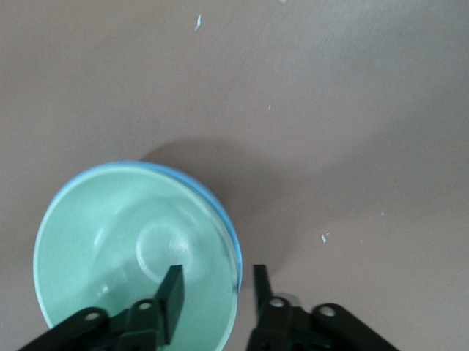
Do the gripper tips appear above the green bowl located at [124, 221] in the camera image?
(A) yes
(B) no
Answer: (B)
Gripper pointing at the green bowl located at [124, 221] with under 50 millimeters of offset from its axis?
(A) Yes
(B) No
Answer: (B)
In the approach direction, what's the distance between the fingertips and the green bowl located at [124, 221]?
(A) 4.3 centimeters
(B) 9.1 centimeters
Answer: (A)
